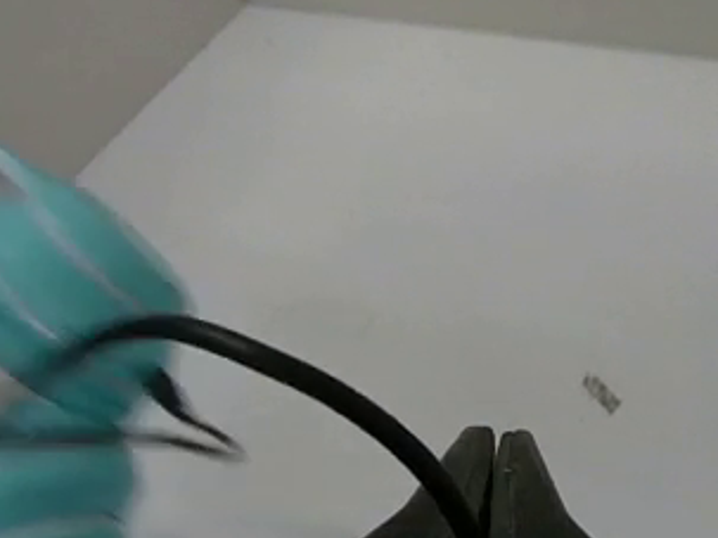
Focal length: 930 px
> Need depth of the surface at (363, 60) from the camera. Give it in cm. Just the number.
85.0
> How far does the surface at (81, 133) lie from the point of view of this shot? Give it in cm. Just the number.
88.1
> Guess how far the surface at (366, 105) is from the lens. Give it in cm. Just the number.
80.4
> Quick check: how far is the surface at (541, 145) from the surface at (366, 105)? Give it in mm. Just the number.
175
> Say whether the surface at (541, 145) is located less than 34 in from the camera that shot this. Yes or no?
Yes
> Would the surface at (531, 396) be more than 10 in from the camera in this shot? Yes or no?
Yes
